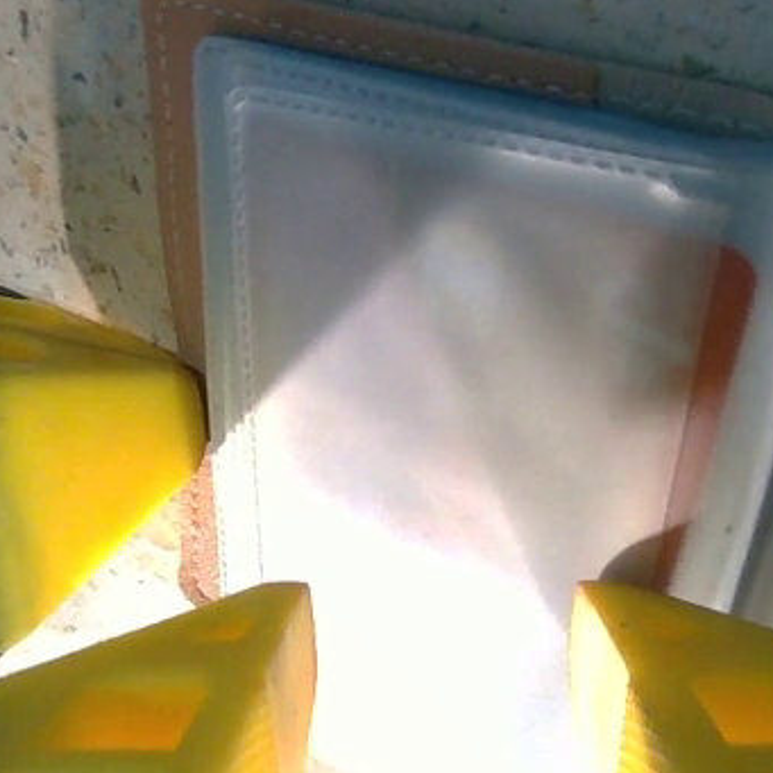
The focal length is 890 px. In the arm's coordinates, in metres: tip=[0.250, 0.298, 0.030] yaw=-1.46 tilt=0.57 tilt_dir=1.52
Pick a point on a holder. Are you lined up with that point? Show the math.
Holder: at (357, 28)
Spot straight below the gripper: (510, 550)
Offset right in the picture ≈ -0.022 m
Offset up in the picture ≈ 0.058 m
Picture right, in the arm's axes = (cos(yaw), sin(yaw)) = (cos(-1.46), sin(-1.46)) = (0.111, -0.994)
Picture up, in the arm's axes = (-sin(yaw), cos(yaw)) = (0.994, 0.111)
Move = offset right · picture right + offset up · picture up = -0.022 · (0.111, -0.994) + 0.058 · (0.994, 0.111) = (0.055, 0.028) m
Target = tip + move = (0.250, 0.298) + (0.055, 0.028) = (0.305, 0.326) m
Distance to move = √(0.055² + 0.028²) = 0.062 m
Lined up (within 0.02 m)? 0.062 ≥ 0.02, so no
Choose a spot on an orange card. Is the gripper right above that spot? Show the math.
Orange card: at (724, 320)
Spot straight below the gripper: (510, 550)
Offset right in the picture ≈ 0.021 m
Offset up in the picture ≈ 0.034 m
Picture right, in the arm's axes = (cos(yaw), sin(yaw)) = (cos(-1.46), sin(-1.46)) = (0.111, -0.994)
Picture up, in the arm's axes = (-sin(yaw), cos(yaw)) = (0.994, 0.111)
Move = offset right · picture right + offset up · picture up = 0.021 · (0.111, -0.994) + 0.034 · (0.994, 0.111) = (0.036, -0.017) m
Target = tip + move = (0.250, 0.298) + (0.036, -0.017) = (0.286, 0.281) m
Distance to move = √(0.036² + (-0.017)²) = 0.040 m
Lined up (within 0.02 m)? 0.040 ≥ 0.02, so no
